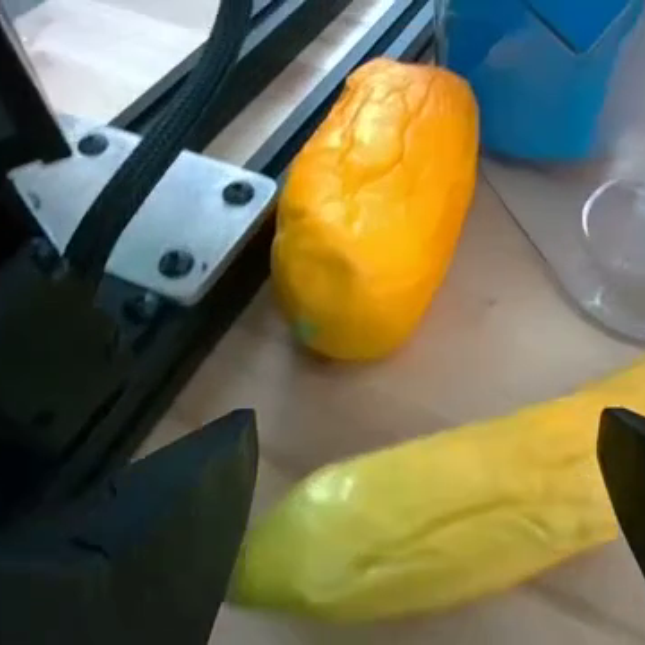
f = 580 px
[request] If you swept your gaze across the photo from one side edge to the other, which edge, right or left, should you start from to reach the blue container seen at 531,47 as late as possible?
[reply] left
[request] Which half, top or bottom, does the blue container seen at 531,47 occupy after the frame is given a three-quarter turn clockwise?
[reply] top
